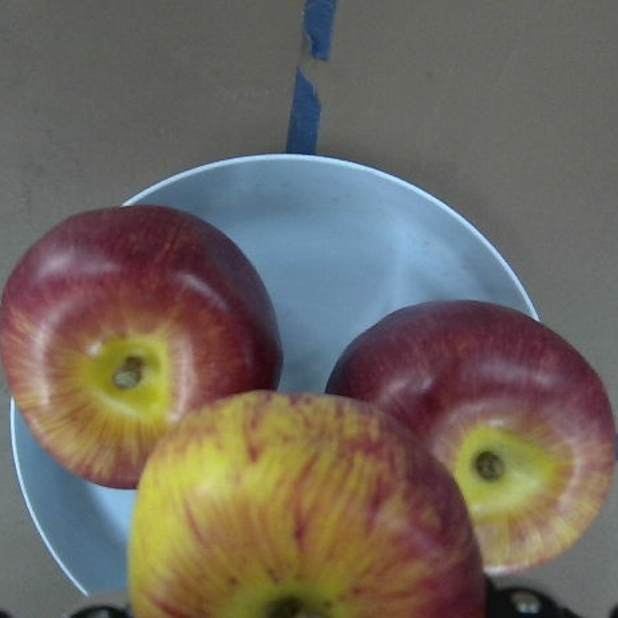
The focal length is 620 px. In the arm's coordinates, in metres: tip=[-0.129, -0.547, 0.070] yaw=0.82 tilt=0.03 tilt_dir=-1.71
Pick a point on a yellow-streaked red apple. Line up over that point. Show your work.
Yellow-streaked red apple: at (499, 395)
Where the gripper would land: (308, 460)
Gap right in the image ~ 0.045 m
Gap up in the image ~ 0.040 m
Image right, in the arm's axes = (cos(yaw), sin(yaw)) = (cos(0.82), sin(0.82)) = (0.682, 0.731)
Image up, in the arm's axes = (-sin(yaw), cos(yaw)) = (-0.731, 0.682)
Move = gap right * image right + gap up * image up = 0.045 * (0.682, 0.731) + 0.040 * (-0.731, 0.682) = (0.001, 0.060) m
Goal = tip + move = (-0.129, -0.547) + (0.001, 0.060) = (-0.128, -0.487) m
Distance to move = sqrt(0.001**2 + 0.060**2) = 0.060 m
Lined up already (within 0.02 m)? 0.060 >= 0.02, so no
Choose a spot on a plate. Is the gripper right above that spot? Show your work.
Plate: at (348, 244)
Where the gripper would land: (308, 460)
Gap right in the image ~ 0.014 m
Gap up in the image ~ 0.079 m
Image right, in the arm's axes = (cos(yaw), sin(yaw)) = (cos(0.82), sin(0.82)) = (0.682, 0.731)
Image up, in the arm's axes = (-sin(yaw), cos(yaw)) = (-0.731, 0.682)
Move = gap right * image right + gap up * image up = 0.014 * (0.682, 0.731) + 0.079 * (-0.731, 0.682) = (-0.048, 0.064) m
Goal = tip + move = (-0.129, -0.547) + (-0.048, 0.064) = (-0.177, -0.483) m
Distance to move = sqrt((-0.048)**2 + 0.064**2) = 0.080 m
Lined up (within 0.02 m)? 0.080 >= 0.02, so no
